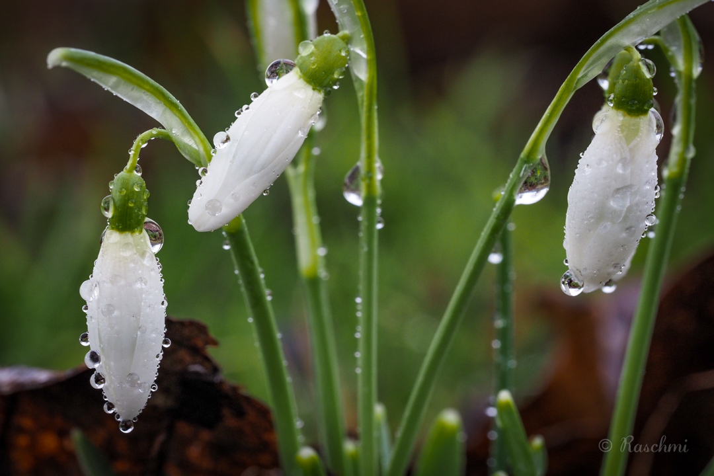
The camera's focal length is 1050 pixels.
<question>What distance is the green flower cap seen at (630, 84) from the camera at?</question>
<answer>The green flower cap seen at (630, 84) sits about 0.098 m away.</answer>
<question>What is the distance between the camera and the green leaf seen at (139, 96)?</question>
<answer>Roughly 0.099 m from the viewpoint.</answer>
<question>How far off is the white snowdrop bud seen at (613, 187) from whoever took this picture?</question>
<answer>Depth: 0.097 m.</answer>
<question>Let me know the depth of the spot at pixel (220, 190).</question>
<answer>0.094 m.</answer>
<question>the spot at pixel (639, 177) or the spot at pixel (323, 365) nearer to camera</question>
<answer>It looks like the spot at pixel (639, 177) is nearer.</answer>
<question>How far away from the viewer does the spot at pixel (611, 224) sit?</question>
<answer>Approximately 0.097 m.</answer>
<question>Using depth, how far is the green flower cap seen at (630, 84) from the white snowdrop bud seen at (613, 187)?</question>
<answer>approx 0.010 m</answer>
